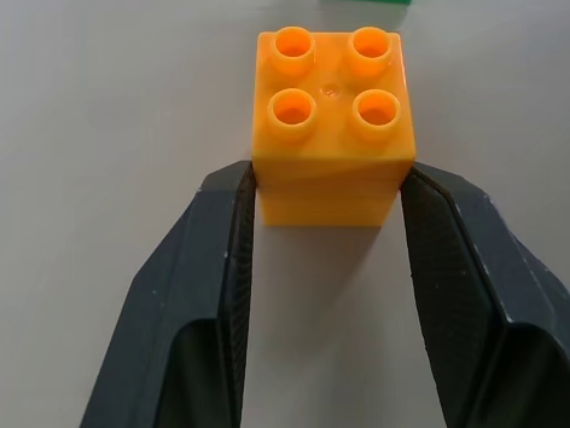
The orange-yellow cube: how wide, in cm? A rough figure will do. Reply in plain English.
Measured across, the orange-yellow cube comes to 3 cm.
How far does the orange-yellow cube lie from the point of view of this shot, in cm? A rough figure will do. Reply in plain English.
The camera is separated from the orange-yellow cube by 9 cm.
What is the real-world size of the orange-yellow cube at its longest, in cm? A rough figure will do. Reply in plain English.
The physical length of the orange-yellow cube comes to roughly 4 cm.
